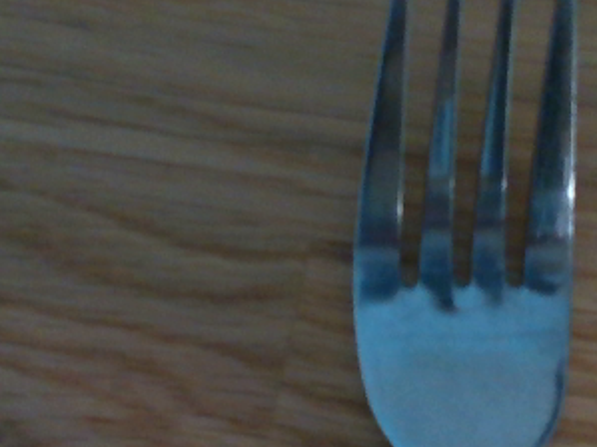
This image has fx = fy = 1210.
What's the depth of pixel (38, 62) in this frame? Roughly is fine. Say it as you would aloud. Sixteen centimetres
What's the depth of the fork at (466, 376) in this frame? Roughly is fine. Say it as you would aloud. Fifteen centimetres
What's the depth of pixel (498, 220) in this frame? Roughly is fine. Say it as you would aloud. Sixteen centimetres
